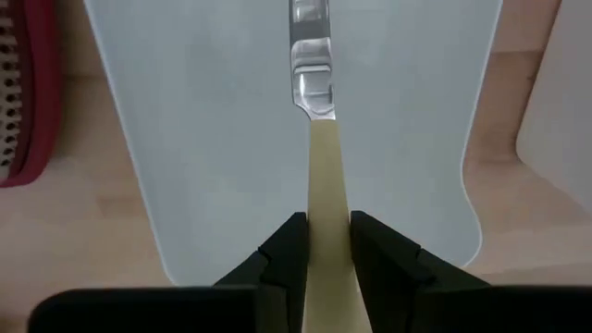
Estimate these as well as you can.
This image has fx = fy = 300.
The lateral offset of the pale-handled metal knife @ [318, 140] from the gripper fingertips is 3 millimetres left.
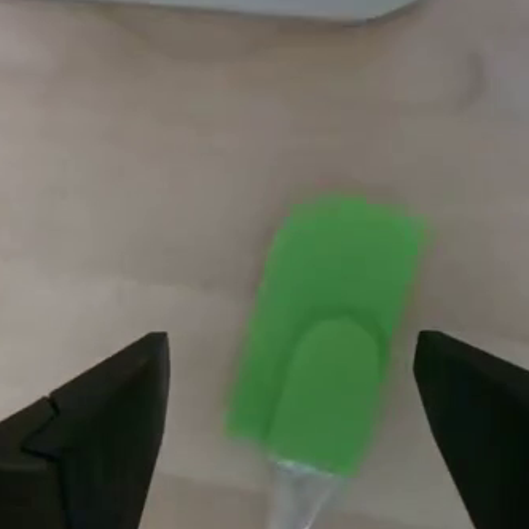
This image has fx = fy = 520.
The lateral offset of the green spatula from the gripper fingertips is 9 millimetres right.
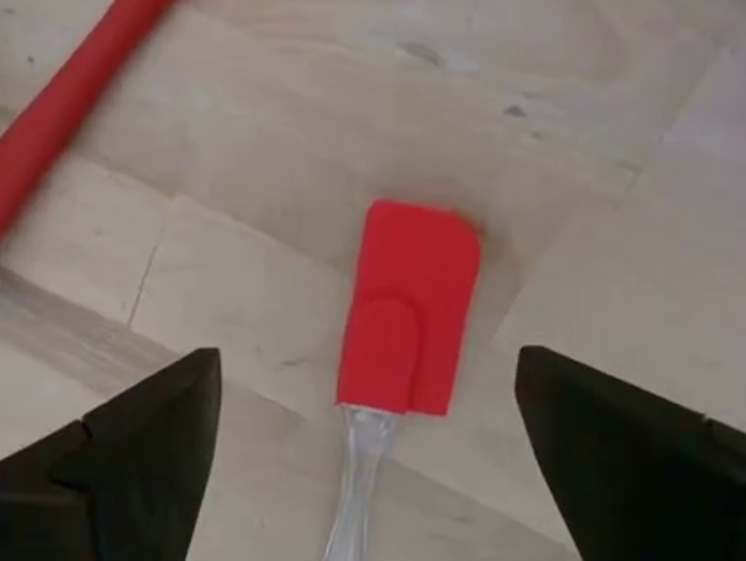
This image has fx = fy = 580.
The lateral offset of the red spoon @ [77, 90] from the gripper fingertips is 74 millimetres left.
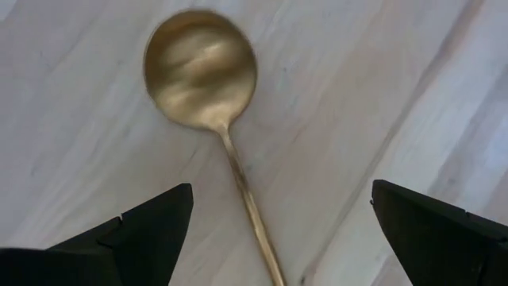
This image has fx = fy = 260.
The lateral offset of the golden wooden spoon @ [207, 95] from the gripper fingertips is 32 millimetres left.
